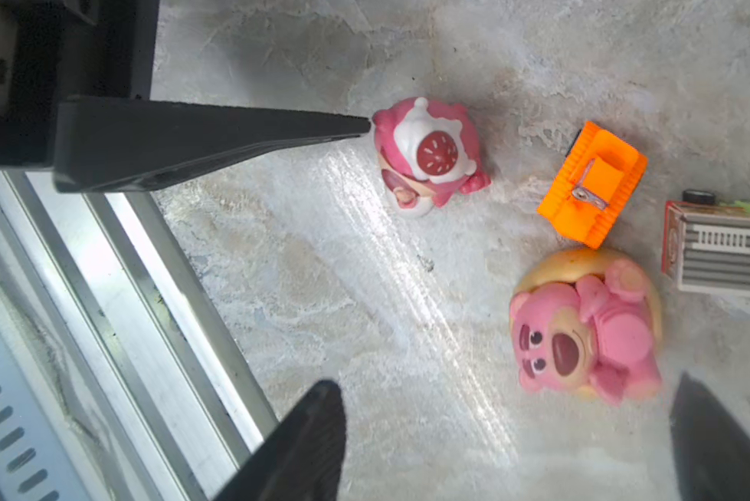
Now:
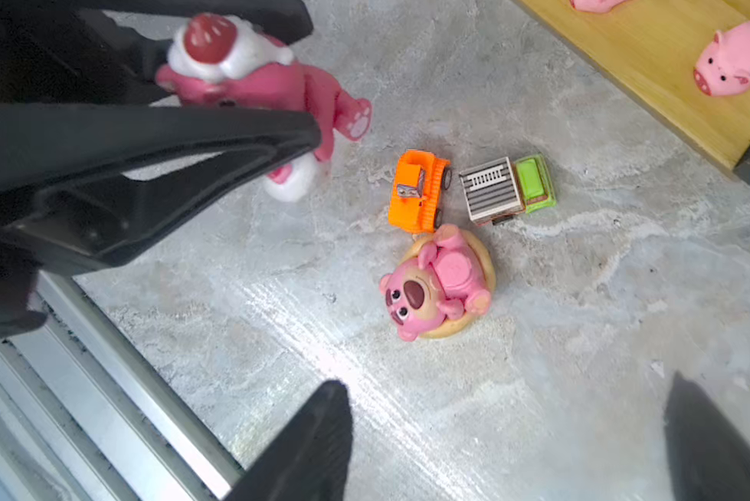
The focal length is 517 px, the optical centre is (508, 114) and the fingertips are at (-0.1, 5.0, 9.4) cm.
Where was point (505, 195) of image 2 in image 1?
[741, 275]
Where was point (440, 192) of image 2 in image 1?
[626, 202]
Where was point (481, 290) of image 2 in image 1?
[651, 375]
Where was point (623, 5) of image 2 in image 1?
out of view
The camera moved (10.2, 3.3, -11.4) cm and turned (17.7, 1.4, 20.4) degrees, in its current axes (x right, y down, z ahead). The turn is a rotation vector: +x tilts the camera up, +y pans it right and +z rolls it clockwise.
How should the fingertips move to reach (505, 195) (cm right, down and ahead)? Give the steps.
Match in image 1: (741, 275)
Lens distortion: small
Corrected for the turn = (741, 275) rotated by (-17.7, -1.4, -20.4) degrees = (831, 360)
Parallax in x = 831 - 505 = 326 px
Pixels from centre = 831 - 508 = 323 px
Depth = (focal length × move right - pixels from centre × move ahead) / parallax = (517 × 10.2 - 323 × (-11.4)) / 326 = (5273.4 - (-3682.2)) / 326 = 8955.6 / 326 = 27.5 cm
Right of the camera ≈ -0.2 cm
Down from the camera ≈ 4.0 cm
Offset = (right, down, depth) - fingertips = (-0.2, 4.0, 27.5) - (-0.1, 5.0, 9.4) = (-0.1, -1.0, 18.1) cm
Would closing now pinch that exact spot? no
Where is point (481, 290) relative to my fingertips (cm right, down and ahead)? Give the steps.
Match in image 1: (651, 375)
Lens distortion: small
Corrected for the turn = (651, 375) rotated by (-17.7, -1.4, -20.4) degrees = (799, 526)
Parallax in x = 799 - 481 = 318 px
Pixels from centre = 799 - 508 = 291 px
Depth = (focal length × move right - pixels from centre × move ahead) / parallax = (517 × 10.2 - 291 × (-11.4)) / 318 = (5273.4 - (-3317.4)) / 318 = 8590.8 / 318 = 27.0 cm
Right of the camera ≈ -1.4 cm
Down from the camera ≈ 8.6 cm
Offset = (right, down, depth) - fingertips = (-1.4, 8.6, 27.0) - (-0.1, 5.0, 9.4) = (-1.3, 3.6, 17.6) cm
Would closing now pinch that exact spot? no
